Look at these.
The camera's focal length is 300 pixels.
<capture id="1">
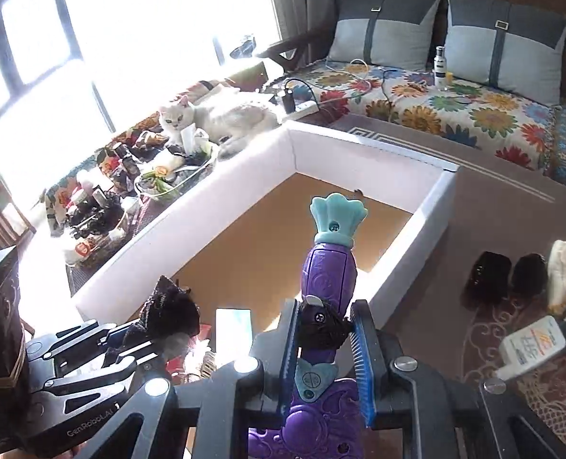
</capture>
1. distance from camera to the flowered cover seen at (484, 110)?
73.6 centimeters.
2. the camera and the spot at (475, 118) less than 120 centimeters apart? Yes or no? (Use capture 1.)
Yes.
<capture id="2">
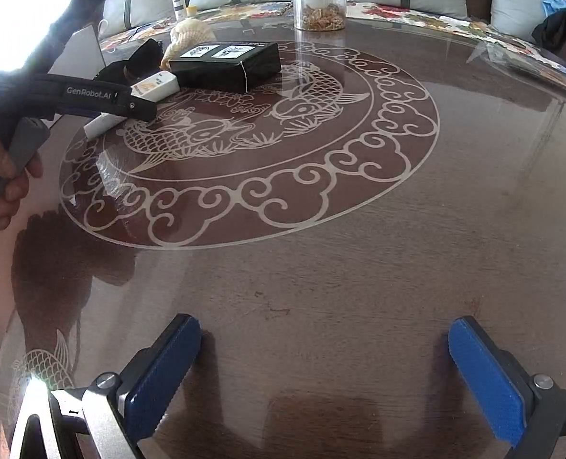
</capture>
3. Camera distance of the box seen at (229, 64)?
22.5 centimeters.
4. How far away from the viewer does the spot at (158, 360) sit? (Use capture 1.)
18.3 centimeters.
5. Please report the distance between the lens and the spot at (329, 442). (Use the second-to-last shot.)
9.2 centimeters.
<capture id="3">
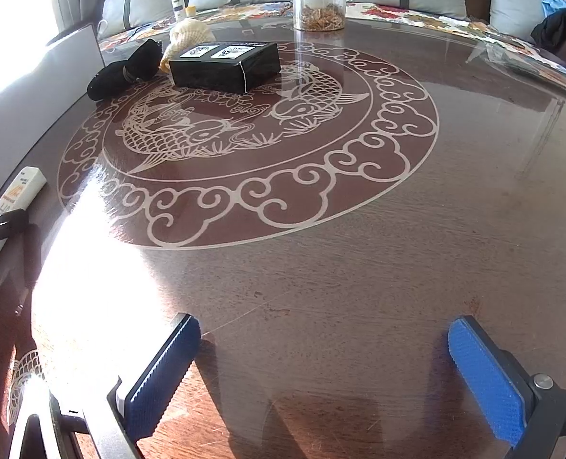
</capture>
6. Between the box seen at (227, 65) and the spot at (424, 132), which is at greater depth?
The box seen at (227, 65).
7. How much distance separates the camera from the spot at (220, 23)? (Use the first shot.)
266.0 centimeters.
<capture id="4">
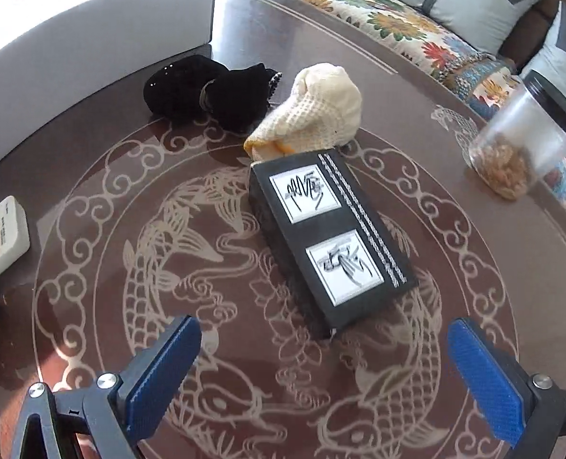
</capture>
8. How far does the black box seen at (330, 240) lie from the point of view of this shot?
14.8 centimeters.
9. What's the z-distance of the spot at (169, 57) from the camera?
26.7 centimeters.
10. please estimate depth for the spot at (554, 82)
54.7 centimeters.
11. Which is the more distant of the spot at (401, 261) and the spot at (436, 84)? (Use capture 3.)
The spot at (436, 84).
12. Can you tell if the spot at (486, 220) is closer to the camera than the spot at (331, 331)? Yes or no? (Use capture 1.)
No.
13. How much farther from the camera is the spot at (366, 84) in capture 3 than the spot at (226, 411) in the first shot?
18.2 centimeters.
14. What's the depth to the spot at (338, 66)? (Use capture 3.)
27.0 centimeters.
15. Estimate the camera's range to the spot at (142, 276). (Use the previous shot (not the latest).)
13.9 centimeters.
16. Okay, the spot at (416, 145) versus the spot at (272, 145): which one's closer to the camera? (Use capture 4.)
The spot at (272, 145).
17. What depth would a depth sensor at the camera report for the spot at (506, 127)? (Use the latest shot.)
21.3 centimeters.
